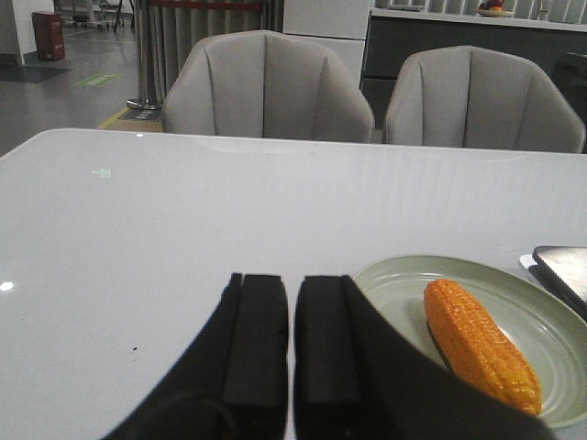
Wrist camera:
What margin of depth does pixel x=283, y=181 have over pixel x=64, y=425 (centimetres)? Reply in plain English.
by 39.4 centimeters
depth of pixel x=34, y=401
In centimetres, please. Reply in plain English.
Estimated at 29.9 centimeters.
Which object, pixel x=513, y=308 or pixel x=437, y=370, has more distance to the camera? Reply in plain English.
Pixel x=513, y=308, I'd say.
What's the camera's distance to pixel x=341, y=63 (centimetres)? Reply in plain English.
Maybe 111.1 centimeters.
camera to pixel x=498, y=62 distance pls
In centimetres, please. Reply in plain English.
115.6 centimeters from the camera.
